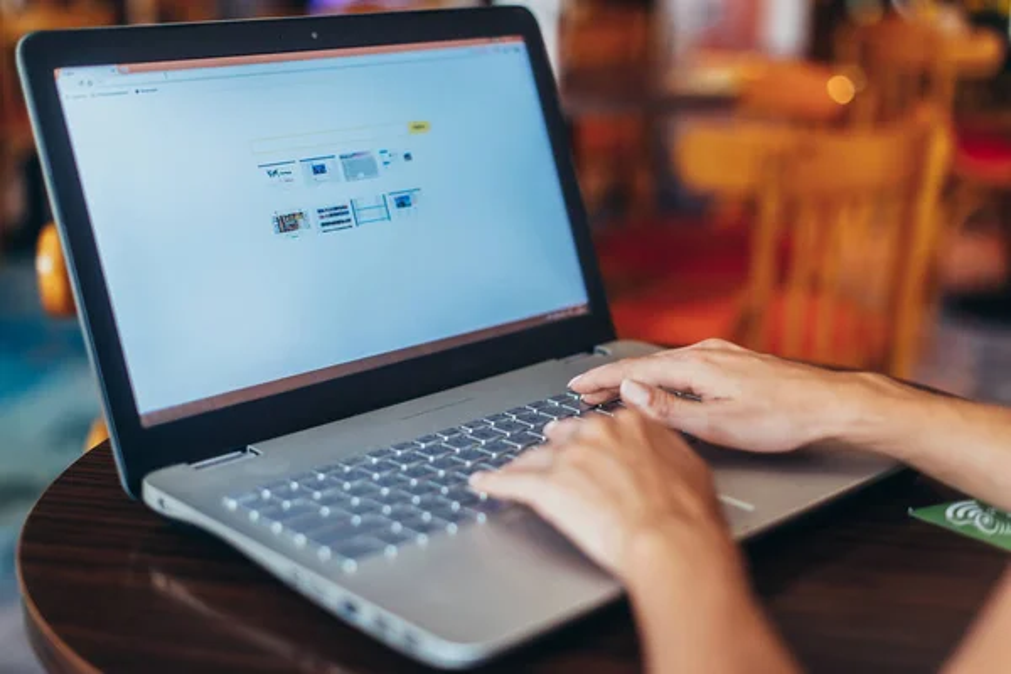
Taking depth into account, the laptop keyboard at <401, 487> and the laptop screen at <319, 211> are 22cm apart.
From the viewpoint of this photo, the laptop screen is 117cm away.
The surface at <223, 373> lies at a distance from the surface at <356, 112> of about 21cm.
The segment joining the surface at <81, 39> and the surface at <214, 351> has a length of 21cm.
The camera is separated from the laptop keyboard by 105cm.
As far as I can tell, the surface at <214, 351> is 112cm from the camera.
